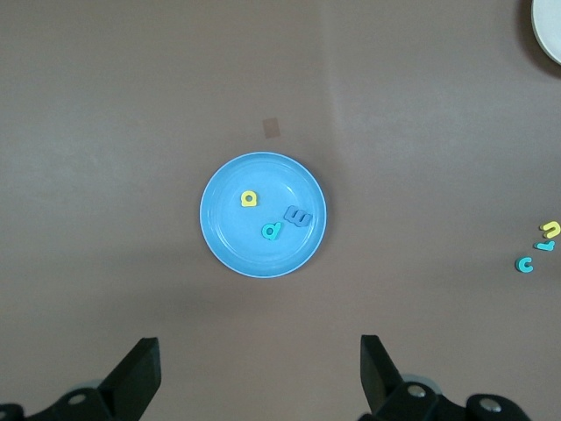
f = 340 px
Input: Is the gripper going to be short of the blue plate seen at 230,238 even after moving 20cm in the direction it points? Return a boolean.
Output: True
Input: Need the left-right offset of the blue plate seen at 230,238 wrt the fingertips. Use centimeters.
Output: 7.7cm left or so.
